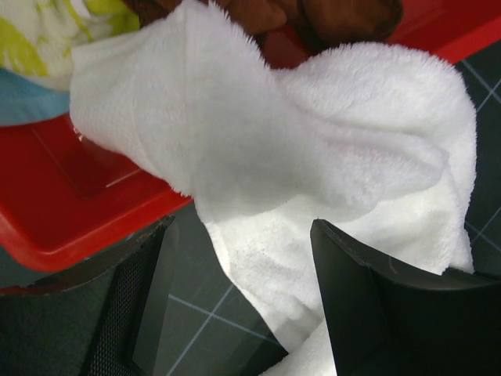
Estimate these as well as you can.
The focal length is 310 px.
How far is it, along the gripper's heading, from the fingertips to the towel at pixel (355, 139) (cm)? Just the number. 4.5
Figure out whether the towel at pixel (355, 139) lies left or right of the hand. right
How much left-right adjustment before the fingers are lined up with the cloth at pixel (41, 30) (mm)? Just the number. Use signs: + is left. +120
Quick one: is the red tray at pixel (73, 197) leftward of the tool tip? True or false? true
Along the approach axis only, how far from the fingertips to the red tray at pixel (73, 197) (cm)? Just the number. 5.7
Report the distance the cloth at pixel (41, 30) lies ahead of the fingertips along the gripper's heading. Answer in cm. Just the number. 10.6
